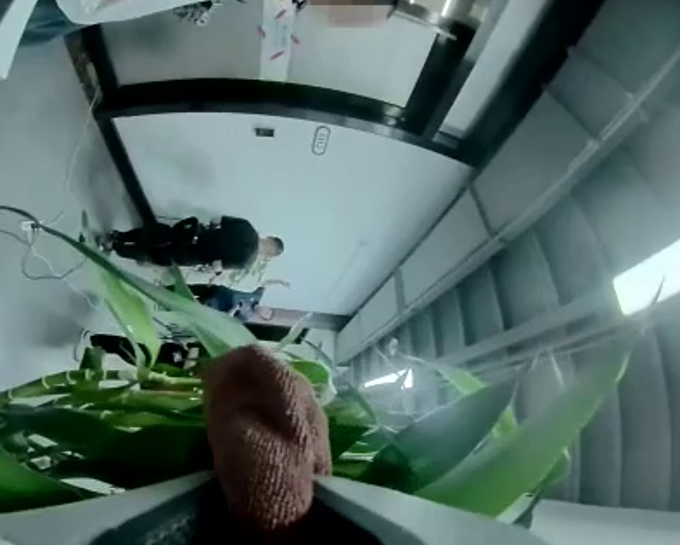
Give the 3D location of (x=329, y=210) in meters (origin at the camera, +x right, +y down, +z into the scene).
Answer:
(-0.099, -0.672, 2.902)

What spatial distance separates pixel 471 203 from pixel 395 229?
1.093m

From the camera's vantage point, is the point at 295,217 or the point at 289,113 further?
the point at 295,217

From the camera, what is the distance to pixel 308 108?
6.623 feet

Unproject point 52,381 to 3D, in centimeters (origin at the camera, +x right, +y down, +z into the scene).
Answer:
(-30.3, 10.0, 15.3)

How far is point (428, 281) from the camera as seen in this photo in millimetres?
2639

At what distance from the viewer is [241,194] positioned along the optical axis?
8.510ft

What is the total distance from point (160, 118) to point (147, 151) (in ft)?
1.215

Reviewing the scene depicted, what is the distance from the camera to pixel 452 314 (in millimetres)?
2733

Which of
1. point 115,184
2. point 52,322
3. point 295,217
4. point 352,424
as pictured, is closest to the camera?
point 352,424

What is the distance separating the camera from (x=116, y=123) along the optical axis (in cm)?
167.7

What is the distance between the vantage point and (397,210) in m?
2.940

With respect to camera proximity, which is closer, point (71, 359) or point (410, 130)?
point (71, 359)

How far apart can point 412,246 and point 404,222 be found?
0.466 meters

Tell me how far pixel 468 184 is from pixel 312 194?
154.9 centimetres

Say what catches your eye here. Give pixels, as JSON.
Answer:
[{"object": "cloth", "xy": [263, 435]}]

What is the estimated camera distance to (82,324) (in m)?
1.487

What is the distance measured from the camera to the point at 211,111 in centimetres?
184.2
